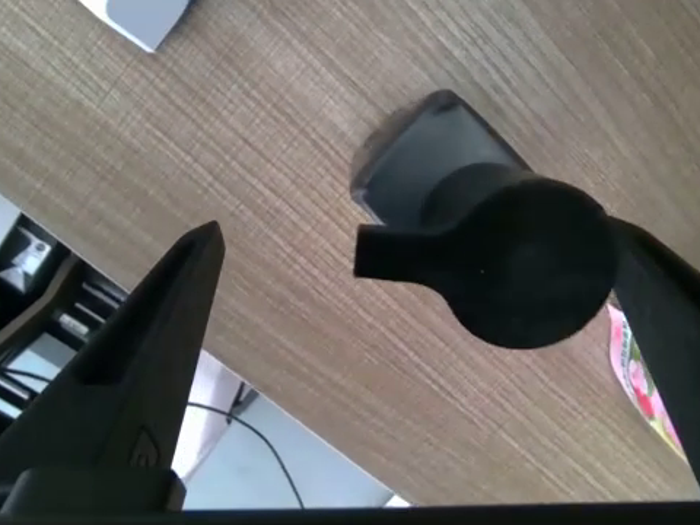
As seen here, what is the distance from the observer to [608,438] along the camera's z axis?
0.793 ft

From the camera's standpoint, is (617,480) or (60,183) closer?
(60,183)

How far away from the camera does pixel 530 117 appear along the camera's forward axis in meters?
0.199

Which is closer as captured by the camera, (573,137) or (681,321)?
(681,321)

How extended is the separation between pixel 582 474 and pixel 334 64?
0.240 m

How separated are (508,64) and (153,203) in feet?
0.530

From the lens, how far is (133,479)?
64 millimetres

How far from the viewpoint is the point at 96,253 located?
0.217m

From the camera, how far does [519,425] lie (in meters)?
0.240

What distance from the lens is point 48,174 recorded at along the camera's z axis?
0.208 metres

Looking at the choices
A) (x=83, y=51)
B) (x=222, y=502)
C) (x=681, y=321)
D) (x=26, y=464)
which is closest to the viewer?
(x=26, y=464)

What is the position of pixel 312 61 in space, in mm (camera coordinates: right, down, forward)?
(-15, -82, 195)

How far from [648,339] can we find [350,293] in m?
0.137

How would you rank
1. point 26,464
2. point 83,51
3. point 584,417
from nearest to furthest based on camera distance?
1. point 26,464
2. point 83,51
3. point 584,417

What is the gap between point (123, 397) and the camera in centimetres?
7.5

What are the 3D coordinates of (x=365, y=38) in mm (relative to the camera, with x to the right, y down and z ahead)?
(6, -91, 192)

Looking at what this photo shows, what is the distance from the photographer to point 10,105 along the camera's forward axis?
201 millimetres

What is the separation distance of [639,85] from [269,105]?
0.156 metres

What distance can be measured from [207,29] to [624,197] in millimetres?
191

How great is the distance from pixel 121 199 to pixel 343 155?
98mm

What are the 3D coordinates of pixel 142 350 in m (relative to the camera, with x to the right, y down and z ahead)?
(-0.036, 0.015, 0.084)

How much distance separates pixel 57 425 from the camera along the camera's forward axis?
7.0cm

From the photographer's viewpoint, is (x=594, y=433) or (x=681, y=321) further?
(x=594, y=433)
